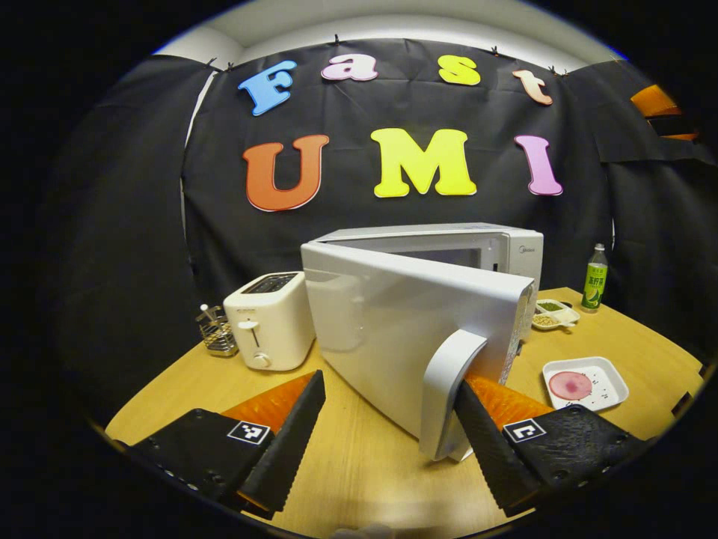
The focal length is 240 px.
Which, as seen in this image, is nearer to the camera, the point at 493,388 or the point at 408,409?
the point at 493,388

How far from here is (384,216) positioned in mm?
751

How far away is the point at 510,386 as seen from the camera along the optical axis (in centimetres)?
27.5

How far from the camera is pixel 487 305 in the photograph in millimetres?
119

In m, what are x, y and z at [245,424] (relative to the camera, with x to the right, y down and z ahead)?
(-0.051, 0.072, 0.073)

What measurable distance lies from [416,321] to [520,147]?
0.933 meters

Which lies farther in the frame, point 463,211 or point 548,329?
point 463,211

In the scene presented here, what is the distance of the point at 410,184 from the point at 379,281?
2.126ft

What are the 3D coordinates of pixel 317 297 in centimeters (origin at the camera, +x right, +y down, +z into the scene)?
(-6.0, 4.5, 33.7)

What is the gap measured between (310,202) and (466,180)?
535mm

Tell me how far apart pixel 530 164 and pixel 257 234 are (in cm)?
102.1

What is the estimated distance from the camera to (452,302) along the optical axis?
0.458 ft

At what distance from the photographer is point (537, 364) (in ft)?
0.996

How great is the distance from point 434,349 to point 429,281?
0.058 meters

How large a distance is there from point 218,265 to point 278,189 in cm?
36.2

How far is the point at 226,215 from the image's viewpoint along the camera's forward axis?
0.719 meters

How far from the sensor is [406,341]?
18.4 cm

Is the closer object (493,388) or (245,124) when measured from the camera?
(493,388)

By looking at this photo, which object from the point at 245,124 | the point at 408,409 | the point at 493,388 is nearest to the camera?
the point at 493,388

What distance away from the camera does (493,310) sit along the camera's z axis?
0.115 meters

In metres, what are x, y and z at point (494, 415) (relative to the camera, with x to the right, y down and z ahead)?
(0.059, 0.077, 0.076)

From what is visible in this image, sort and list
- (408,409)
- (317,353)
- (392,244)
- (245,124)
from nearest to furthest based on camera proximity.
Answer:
1. (408,409)
2. (392,244)
3. (317,353)
4. (245,124)

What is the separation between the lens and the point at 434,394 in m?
0.125
